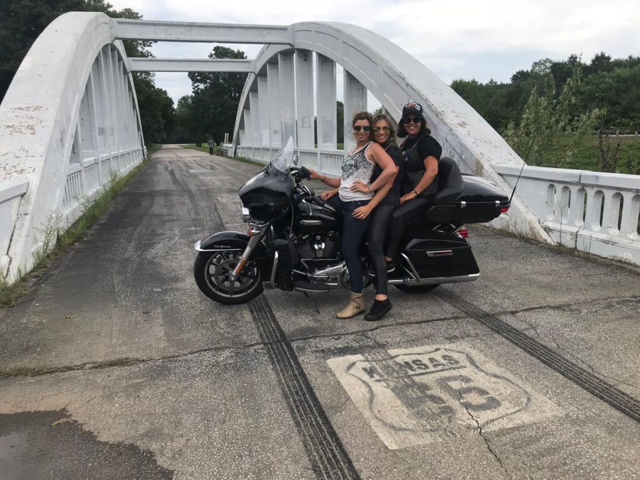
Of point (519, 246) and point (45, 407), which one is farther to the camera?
point (519, 246)

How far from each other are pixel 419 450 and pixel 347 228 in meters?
1.92

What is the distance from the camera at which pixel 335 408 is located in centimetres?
268

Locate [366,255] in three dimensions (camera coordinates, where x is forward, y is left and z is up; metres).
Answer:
(4.07, -0.39, -0.13)

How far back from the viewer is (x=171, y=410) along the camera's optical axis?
2688 millimetres

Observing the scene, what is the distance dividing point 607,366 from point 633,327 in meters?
0.81

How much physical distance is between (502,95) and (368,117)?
253 ft

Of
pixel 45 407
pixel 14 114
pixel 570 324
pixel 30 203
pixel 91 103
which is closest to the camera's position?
pixel 45 407

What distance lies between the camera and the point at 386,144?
3805 millimetres

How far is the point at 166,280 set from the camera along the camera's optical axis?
5.09m

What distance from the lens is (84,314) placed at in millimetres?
4152

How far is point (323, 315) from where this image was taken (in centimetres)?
408

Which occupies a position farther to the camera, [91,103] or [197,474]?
[91,103]

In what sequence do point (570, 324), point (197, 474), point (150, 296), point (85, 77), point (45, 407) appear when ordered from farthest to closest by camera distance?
point (85, 77)
point (150, 296)
point (570, 324)
point (45, 407)
point (197, 474)

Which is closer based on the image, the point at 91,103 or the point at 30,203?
the point at 30,203

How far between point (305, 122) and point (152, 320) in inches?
630

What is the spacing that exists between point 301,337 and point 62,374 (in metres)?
1.62

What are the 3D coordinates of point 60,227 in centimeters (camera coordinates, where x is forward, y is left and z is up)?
(656, 353, 17)

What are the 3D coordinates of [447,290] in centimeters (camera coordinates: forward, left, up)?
(471, -124, -50)

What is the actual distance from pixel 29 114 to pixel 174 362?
5.30 metres

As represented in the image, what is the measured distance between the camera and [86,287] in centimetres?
487

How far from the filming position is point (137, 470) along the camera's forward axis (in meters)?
2.21

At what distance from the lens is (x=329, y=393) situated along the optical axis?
2.83 meters
